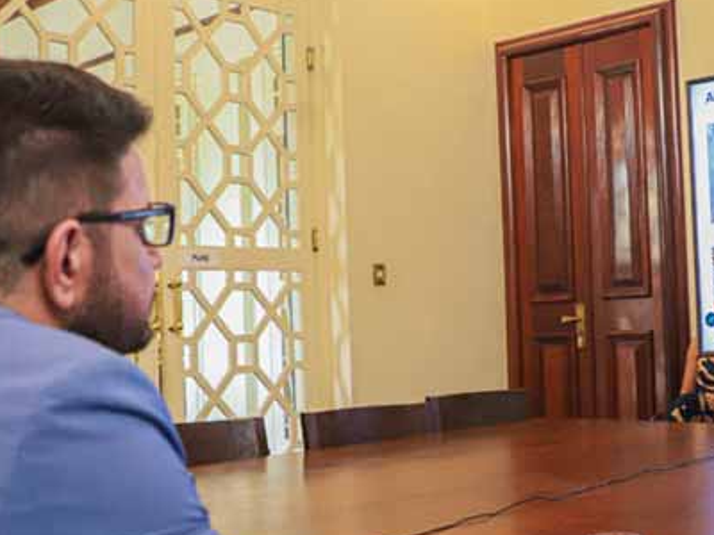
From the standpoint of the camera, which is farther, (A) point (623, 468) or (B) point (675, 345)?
(B) point (675, 345)

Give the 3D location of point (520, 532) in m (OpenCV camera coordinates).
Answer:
(0.22, 0.36, 1.43)

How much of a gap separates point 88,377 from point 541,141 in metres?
4.81

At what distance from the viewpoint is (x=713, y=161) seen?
124 inches

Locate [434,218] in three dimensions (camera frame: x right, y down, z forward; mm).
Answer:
(384, -239, 5275)

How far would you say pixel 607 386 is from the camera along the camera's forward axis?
497cm

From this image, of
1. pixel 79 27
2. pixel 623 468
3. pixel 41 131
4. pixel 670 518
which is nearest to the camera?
pixel 41 131

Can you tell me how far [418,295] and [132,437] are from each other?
4425 millimetres

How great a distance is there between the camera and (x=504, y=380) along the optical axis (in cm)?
548

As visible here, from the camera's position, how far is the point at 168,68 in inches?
177

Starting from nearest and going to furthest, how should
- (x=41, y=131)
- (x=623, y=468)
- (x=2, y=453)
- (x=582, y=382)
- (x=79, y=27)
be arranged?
(x=2, y=453) < (x=41, y=131) < (x=623, y=468) < (x=79, y=27) < (x=582, y=382)

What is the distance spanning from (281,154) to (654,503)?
3.48 metres

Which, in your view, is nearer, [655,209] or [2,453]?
[2,453]

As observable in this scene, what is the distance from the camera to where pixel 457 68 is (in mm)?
5458

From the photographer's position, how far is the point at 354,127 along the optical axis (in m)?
4.99

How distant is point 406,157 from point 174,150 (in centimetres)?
121

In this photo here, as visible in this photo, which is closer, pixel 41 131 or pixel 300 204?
pixel 41 131

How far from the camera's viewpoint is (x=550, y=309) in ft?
17.4

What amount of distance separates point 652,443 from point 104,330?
63.4 inches

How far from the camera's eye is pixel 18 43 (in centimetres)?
420

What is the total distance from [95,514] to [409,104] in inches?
182

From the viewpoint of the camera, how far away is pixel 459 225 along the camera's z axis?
5.38m

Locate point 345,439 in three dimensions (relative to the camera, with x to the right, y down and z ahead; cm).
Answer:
(-3, 42, 262)
